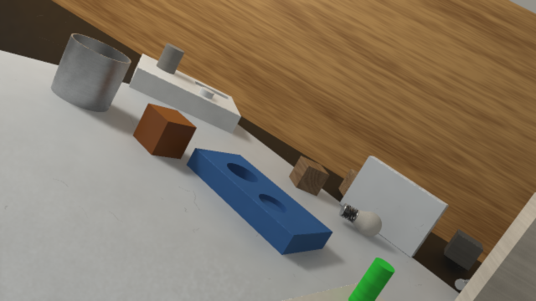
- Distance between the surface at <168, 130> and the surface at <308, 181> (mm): 171
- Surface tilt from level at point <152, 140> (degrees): 90
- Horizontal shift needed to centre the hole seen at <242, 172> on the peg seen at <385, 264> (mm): 143
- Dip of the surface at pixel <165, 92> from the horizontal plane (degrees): 90
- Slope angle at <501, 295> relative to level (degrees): 90
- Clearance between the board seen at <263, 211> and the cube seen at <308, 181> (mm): 79
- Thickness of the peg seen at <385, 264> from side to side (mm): 12
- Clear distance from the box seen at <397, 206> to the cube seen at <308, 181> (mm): 31
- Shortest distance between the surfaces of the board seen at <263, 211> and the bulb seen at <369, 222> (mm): 75
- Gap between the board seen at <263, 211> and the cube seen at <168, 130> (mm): 8
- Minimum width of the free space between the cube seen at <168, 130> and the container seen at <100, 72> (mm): 36
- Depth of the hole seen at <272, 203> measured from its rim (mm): 4
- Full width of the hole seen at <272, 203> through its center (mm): 24
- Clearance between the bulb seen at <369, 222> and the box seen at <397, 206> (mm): 23
